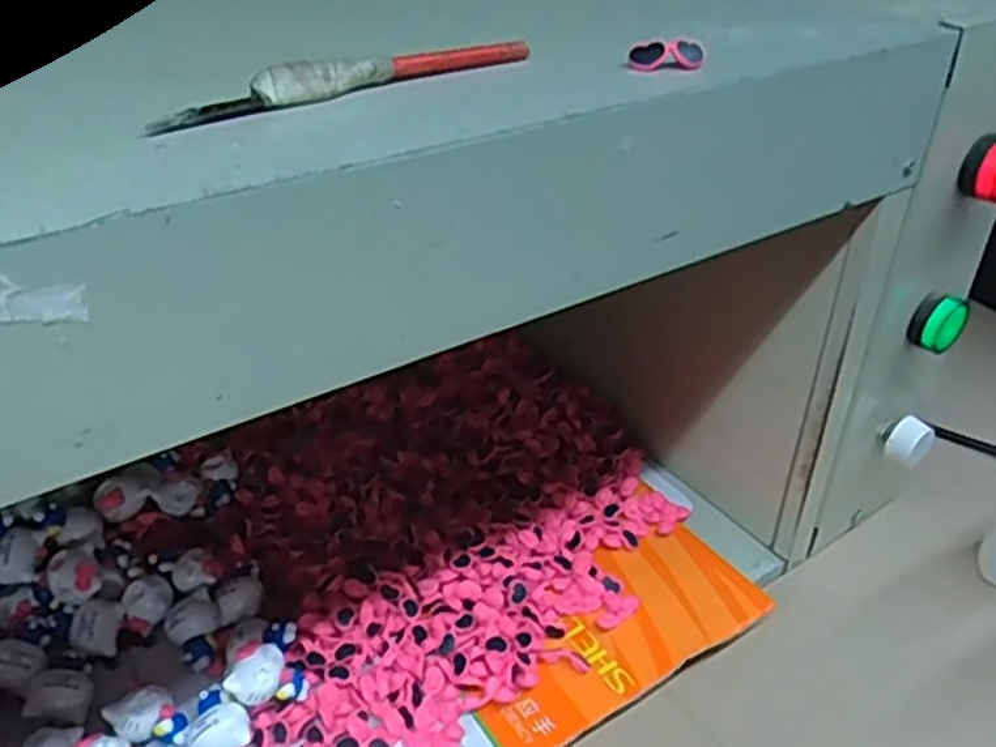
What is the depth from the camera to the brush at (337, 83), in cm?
24.8
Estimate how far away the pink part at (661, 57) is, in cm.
27.0
